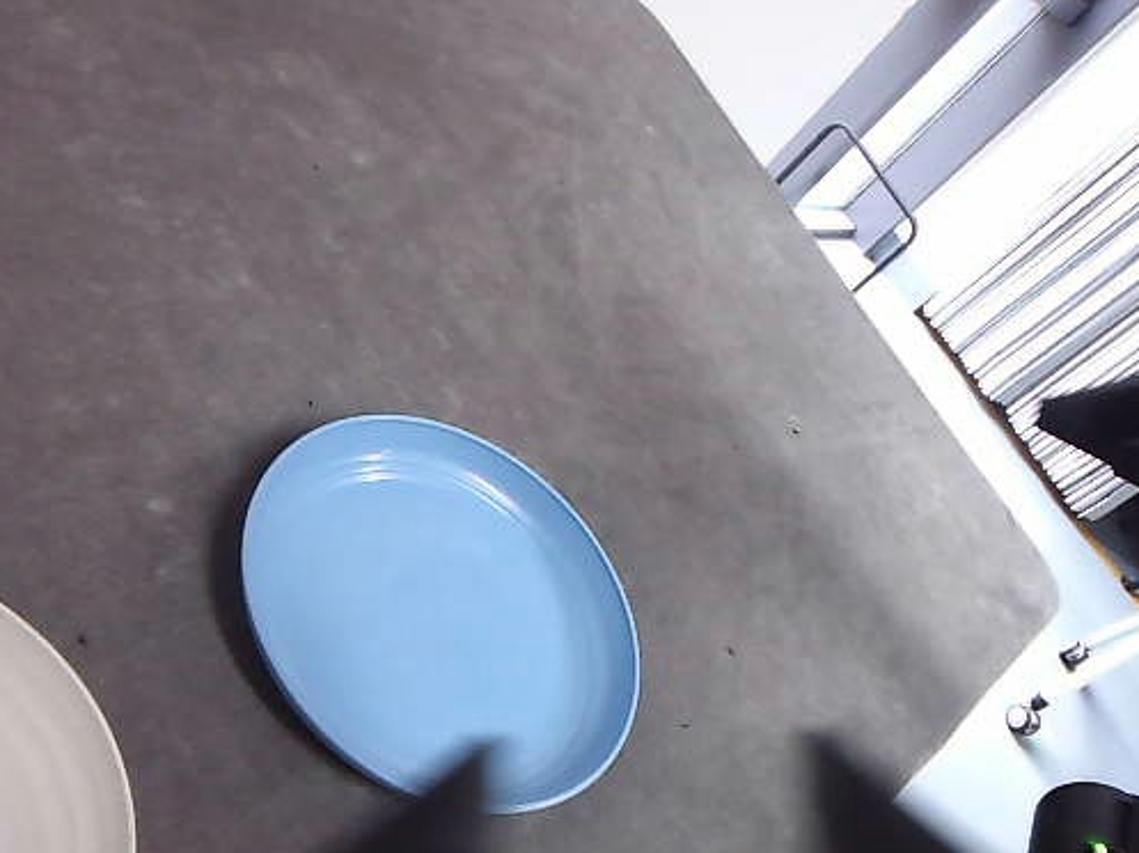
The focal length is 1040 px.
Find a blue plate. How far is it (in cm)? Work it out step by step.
Position in the image: (436, 601)
Edge pixels: (280, 455), (597, 773)
Size in the image = sqrt((597 - 280)^2 + (773 - 455)^2) = 449 px
Actual size ≈ 19.5 cm
Distance from the camera = focal length * actual size / size in the image = 1040 * 19.5 / 449 = 45.2 cm
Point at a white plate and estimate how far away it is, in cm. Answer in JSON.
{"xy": [19, 831], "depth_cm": 32.9}
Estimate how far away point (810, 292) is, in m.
0.998
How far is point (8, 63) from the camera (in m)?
0.499
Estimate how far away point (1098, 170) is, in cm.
315.8
